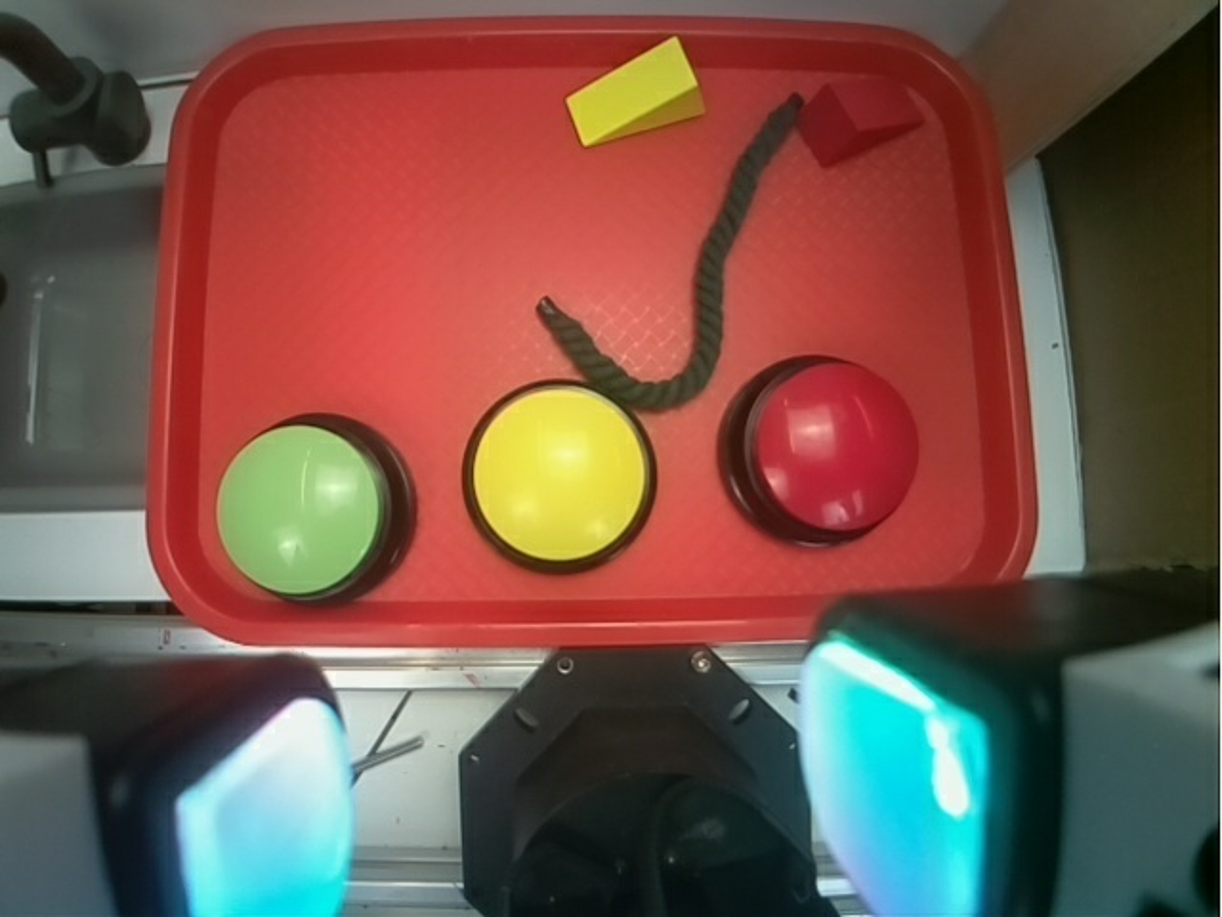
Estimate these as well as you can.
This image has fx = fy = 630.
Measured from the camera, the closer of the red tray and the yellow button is the yellow button.
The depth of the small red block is 29.1 cm.
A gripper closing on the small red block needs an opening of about 3.4 cm.
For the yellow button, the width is 7.8 cm.
